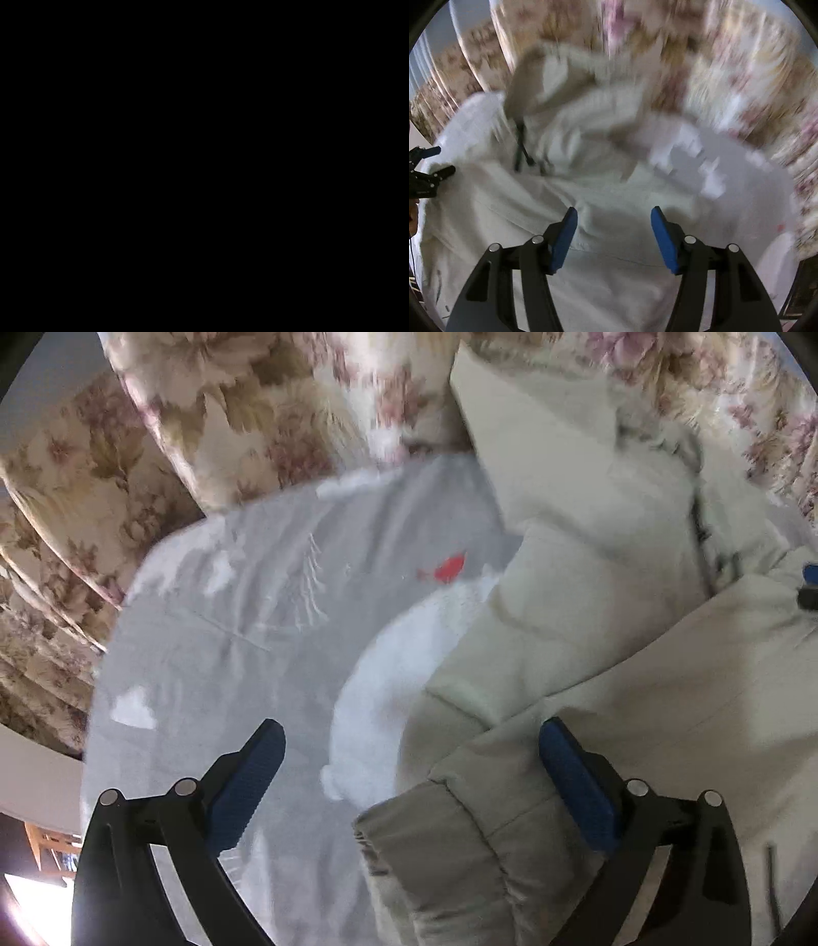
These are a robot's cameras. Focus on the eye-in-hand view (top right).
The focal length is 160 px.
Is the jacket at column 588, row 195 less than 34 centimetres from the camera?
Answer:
yes
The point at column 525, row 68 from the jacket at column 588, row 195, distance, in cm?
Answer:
25.3 centimetres
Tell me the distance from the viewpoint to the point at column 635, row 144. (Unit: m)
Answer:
0.215 metres
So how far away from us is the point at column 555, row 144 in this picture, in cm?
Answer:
16.3 centimetres
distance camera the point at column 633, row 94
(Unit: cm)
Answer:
17.6 centimetres
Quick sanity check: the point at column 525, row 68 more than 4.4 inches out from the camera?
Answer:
yes
